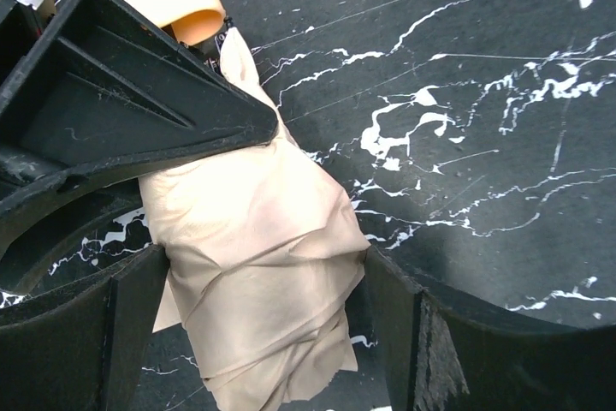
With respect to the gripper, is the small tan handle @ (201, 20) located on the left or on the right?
left
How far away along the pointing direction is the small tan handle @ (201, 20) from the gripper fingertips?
7.6 cm
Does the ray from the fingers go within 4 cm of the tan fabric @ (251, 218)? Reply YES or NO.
YES
